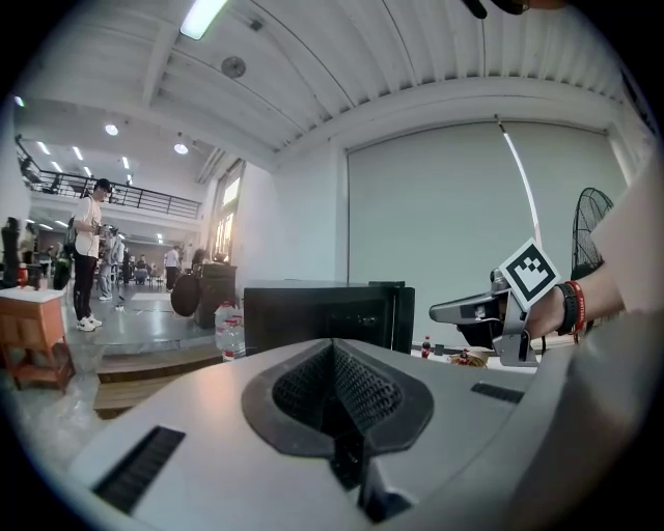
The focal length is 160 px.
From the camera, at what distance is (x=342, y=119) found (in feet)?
5.14

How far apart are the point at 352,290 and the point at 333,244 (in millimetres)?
1207

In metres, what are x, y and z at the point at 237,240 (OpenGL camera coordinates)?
(-1.953, 0.486, -2.940)

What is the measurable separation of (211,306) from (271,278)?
100.7cm

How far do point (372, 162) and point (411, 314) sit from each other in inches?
74.02

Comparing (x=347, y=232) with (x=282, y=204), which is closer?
(x=347, y=232)

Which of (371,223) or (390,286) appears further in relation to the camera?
(371,223)

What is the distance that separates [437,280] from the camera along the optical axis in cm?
125.0

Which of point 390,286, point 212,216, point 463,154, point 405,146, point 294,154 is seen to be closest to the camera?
point 390,286

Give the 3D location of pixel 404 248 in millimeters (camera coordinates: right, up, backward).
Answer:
(696, 147, -1435)

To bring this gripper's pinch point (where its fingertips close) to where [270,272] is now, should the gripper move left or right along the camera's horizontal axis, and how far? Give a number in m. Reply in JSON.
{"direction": "left", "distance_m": 0.878}

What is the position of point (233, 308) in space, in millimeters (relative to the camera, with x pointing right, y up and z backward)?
(-1217, -560, -1735)

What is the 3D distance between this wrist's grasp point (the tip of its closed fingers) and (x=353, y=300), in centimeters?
28.9

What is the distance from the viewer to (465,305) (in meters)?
0.17

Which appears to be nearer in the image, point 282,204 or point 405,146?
point 405,146

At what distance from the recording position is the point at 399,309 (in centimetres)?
41.0

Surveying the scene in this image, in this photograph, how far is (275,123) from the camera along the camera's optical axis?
1691 mm

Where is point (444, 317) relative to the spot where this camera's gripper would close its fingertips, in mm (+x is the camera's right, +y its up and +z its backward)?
(155, -25, -83)

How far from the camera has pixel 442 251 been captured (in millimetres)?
1238

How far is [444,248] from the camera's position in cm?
122.9

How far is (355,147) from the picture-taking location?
180.3 cm

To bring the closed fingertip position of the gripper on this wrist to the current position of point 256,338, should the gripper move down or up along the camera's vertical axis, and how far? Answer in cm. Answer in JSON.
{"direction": "down", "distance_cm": 9.6}

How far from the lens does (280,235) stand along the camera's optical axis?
2080 millimetres

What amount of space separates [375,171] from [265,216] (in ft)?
5.81

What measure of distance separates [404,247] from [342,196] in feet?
2.92

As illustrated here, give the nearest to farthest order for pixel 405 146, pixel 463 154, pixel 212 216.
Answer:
1. pixel 463 154
2. pixel 405 146
3. pixel 212 216

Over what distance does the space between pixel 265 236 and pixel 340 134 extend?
181.3 cm
